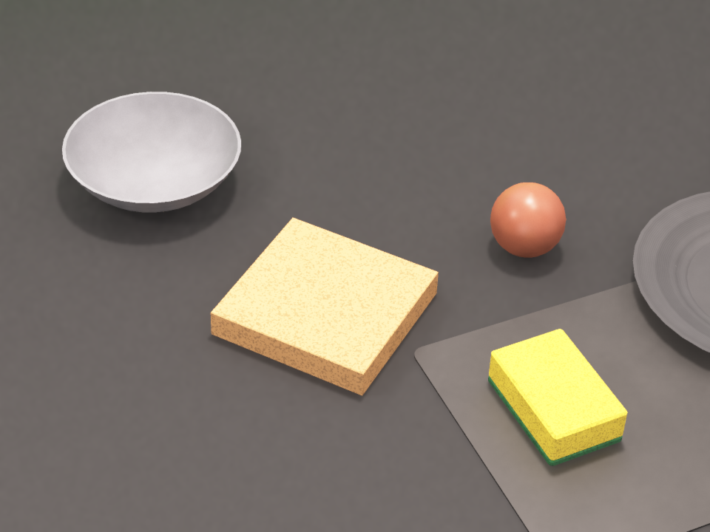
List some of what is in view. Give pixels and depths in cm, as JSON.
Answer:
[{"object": "ball", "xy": [528, 219], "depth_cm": 143.9}, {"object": "bowl", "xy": [151, 151], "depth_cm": 157.3}]

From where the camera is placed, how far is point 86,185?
1473 millimetres

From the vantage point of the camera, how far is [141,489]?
1.277 m

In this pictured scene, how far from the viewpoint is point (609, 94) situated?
1668 millimetres

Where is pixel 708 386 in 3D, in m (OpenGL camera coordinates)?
(0.292, -0.099, -1.372)

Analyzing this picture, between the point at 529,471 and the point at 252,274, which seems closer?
the point at 529,471

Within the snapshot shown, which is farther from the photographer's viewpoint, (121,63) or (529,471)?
(121,63)

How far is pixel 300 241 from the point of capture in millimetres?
1451

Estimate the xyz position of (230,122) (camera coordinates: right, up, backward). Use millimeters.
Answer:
(-116, 134, -1546)

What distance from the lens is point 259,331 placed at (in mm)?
1369

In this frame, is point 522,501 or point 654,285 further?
point 654,285

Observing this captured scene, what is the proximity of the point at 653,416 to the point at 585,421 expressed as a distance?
0.082m

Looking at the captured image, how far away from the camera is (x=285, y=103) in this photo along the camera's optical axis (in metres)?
1.642

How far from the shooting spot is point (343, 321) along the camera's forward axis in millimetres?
1381

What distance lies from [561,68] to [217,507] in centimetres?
66.1

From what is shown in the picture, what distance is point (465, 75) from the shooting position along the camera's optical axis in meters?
1.684

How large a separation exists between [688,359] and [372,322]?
10.54 inches

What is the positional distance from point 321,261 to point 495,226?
0.158m
